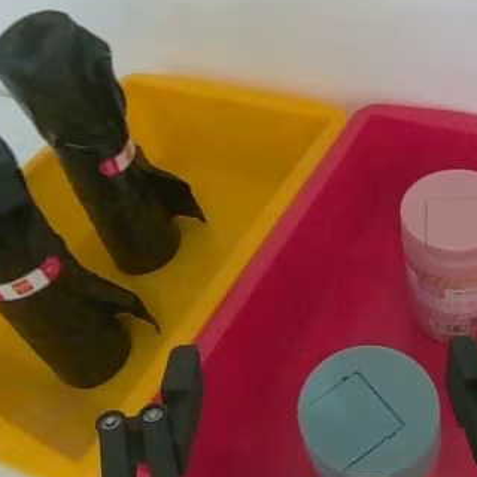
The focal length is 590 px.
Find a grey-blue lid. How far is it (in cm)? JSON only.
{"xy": [368, 413], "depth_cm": 20.0}
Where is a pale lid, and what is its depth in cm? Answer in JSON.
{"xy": [458, 252], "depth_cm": 24.6}
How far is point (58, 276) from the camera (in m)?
0.27
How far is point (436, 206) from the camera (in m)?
0.26
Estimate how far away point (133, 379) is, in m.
0.32
